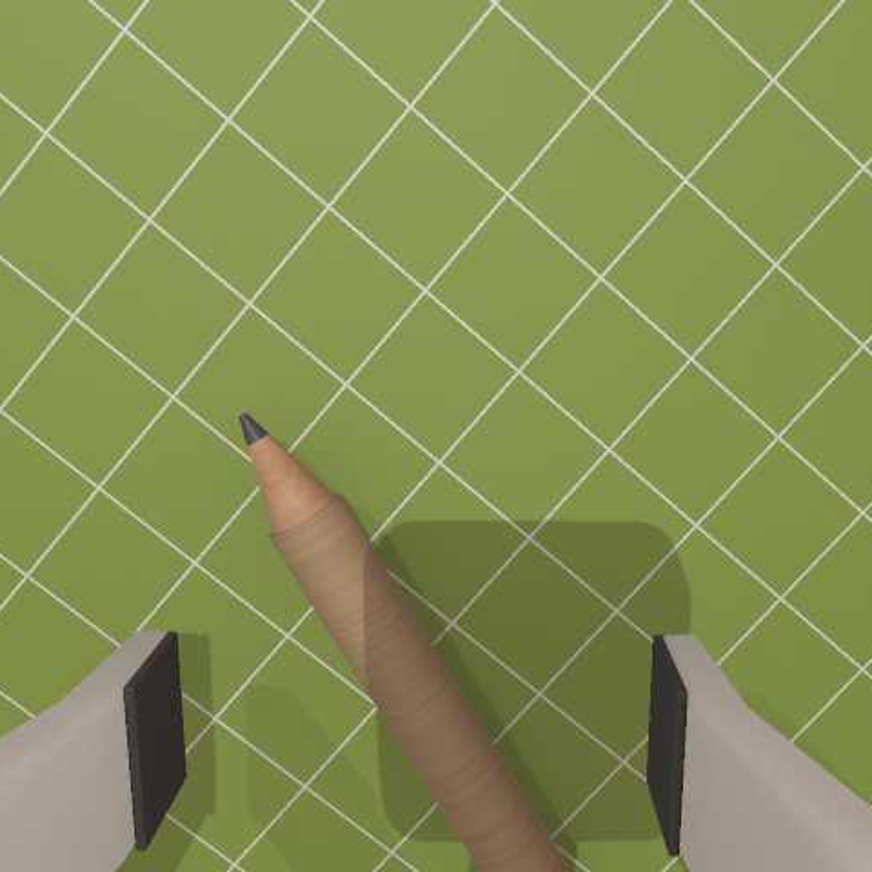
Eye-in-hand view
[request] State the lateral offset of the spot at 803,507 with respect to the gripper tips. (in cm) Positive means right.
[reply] +6
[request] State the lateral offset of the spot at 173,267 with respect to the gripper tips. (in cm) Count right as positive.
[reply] -4
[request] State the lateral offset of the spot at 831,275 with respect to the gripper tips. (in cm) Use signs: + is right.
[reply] +6
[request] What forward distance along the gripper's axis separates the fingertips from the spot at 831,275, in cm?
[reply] 2
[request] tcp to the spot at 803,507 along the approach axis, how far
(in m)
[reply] 0.02
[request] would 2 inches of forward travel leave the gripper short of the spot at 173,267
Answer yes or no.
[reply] No.
